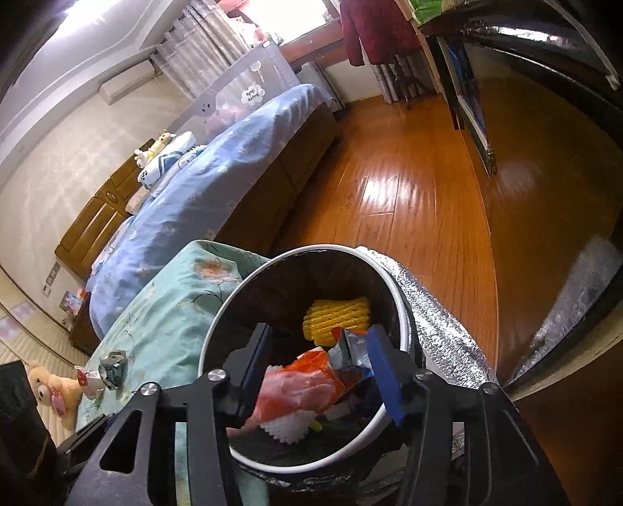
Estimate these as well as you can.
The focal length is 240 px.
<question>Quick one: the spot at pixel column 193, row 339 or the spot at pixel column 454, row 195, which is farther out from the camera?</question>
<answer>the spot at pixel column 454, row 195</answer>
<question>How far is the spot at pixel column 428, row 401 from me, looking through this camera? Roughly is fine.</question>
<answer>63 millimetres</answer>
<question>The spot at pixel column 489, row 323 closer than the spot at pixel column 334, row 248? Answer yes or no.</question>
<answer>no</answer>
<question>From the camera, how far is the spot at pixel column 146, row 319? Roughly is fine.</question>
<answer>298 millimetres</answer>
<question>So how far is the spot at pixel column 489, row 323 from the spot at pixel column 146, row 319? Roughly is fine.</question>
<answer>695 millimetres</answer>
